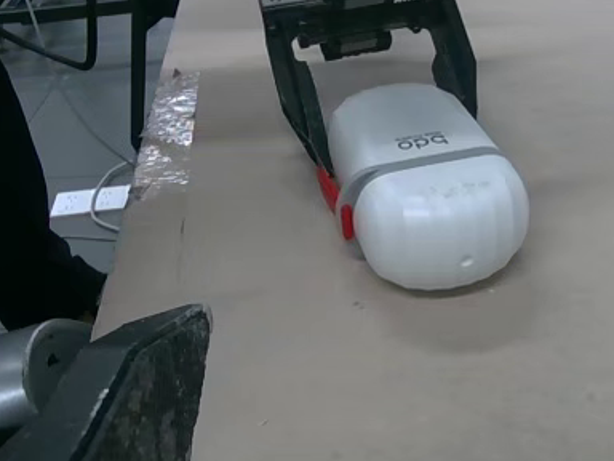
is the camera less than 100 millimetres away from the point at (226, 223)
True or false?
false

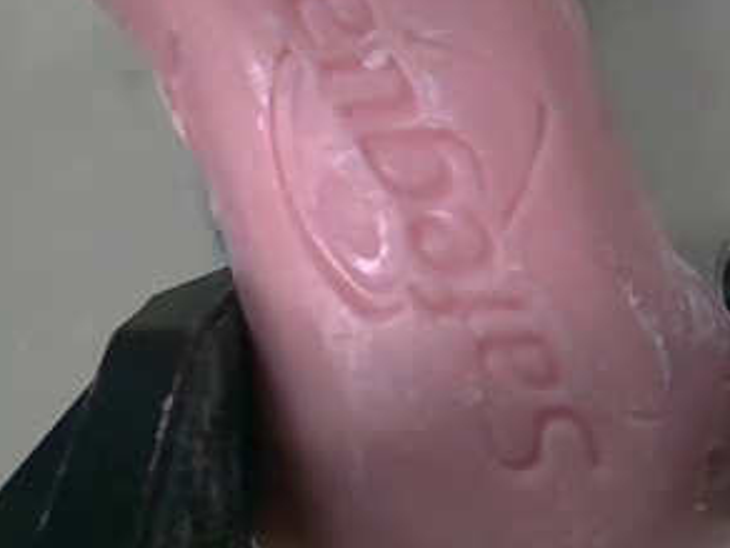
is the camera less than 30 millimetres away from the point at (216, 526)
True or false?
false

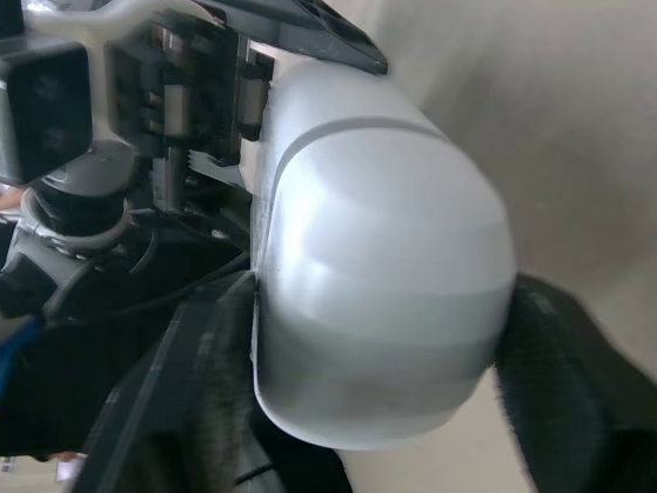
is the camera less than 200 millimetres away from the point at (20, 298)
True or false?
false

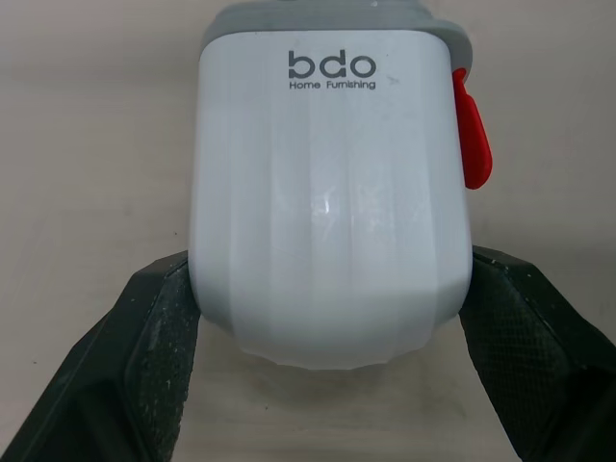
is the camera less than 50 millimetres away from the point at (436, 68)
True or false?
false

